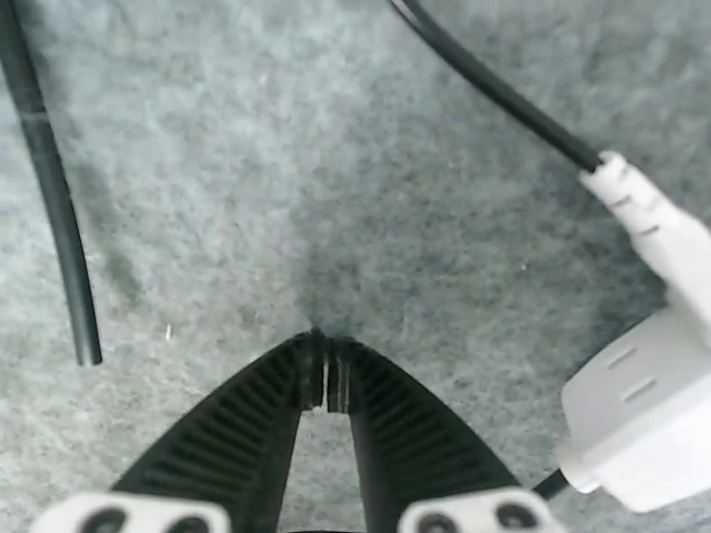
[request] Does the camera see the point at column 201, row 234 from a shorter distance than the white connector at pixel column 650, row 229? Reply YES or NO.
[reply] NO.
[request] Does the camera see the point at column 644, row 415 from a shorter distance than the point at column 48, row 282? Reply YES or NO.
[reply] YES.
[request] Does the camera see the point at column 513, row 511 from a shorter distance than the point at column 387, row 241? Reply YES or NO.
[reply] YES.
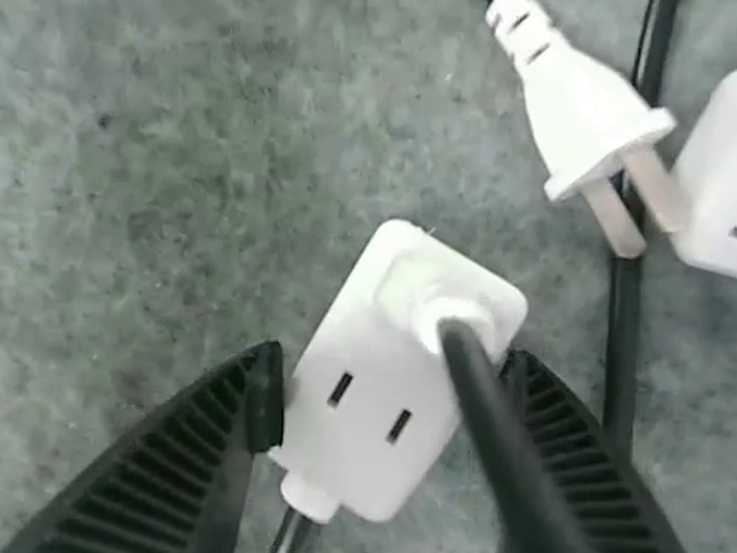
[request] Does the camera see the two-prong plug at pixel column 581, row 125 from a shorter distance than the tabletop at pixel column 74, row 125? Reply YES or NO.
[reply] YES.
